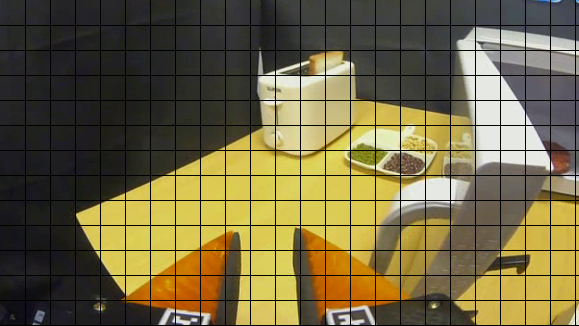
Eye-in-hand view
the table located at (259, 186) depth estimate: 48.3 cm
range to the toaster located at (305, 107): 49.1 cm
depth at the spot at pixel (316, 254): 12.9 cm
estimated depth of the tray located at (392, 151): 53.1 cm
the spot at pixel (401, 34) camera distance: 70.2 cm
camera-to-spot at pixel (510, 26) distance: 51.3 cm
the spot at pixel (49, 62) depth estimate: 48.5 cm
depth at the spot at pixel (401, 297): 9.3 cm
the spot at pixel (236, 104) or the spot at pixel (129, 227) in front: the spot at pixel (129, 227)
